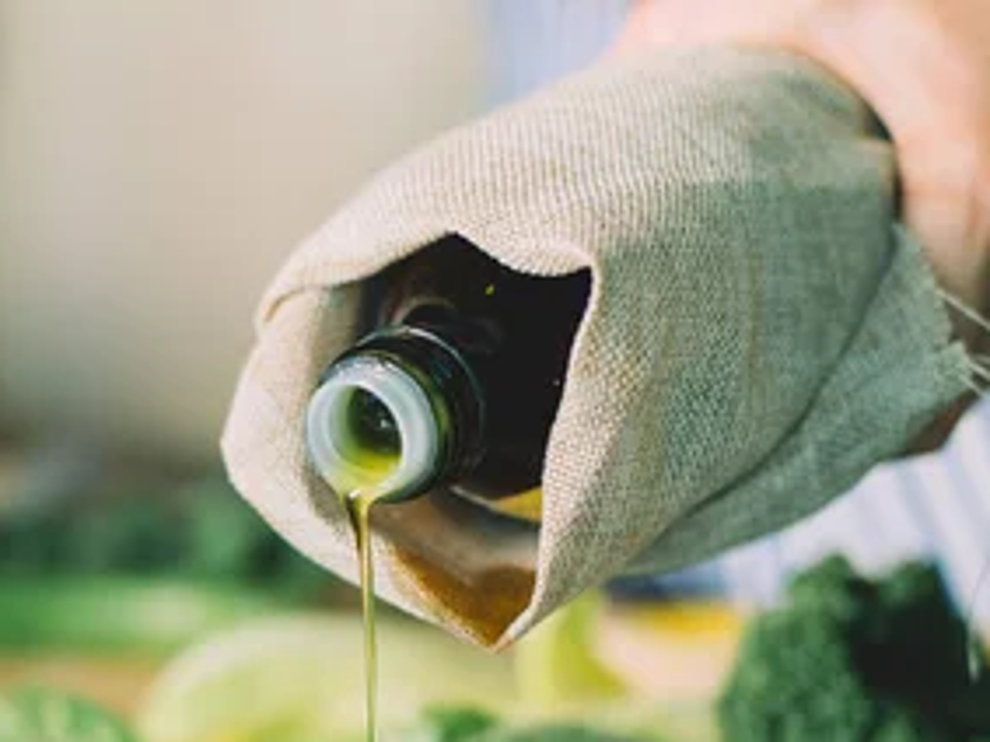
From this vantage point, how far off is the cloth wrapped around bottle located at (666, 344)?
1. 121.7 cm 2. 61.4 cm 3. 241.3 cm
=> 2.
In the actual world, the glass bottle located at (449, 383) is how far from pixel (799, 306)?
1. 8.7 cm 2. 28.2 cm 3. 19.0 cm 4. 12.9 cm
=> 1.
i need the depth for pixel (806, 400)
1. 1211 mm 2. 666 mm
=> 2.
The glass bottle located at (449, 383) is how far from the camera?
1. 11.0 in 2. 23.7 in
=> 2.
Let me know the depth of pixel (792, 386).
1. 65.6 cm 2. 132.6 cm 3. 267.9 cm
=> 1.
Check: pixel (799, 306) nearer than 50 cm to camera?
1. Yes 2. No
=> 2.
